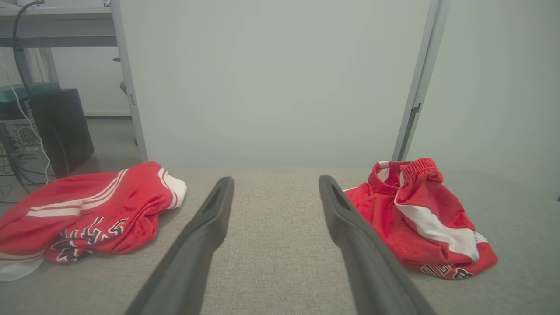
1. What's the straight distance from the garment at (420, 214) over to the spot at (241, 22) in inches?
26 in
2. Give me the range from the camera to the garment at (420, 214). [inches]
9 in
3. Compute the norm of the vector from the spot at (167, 156) to the spot at (289, 164). [inches]
18 in
4. What's the range from the camera to the spot at (431, 186) in inches?
10 in
5. Along the viewing direction, how far away is the spot at (167, 156) in inches?
30 in
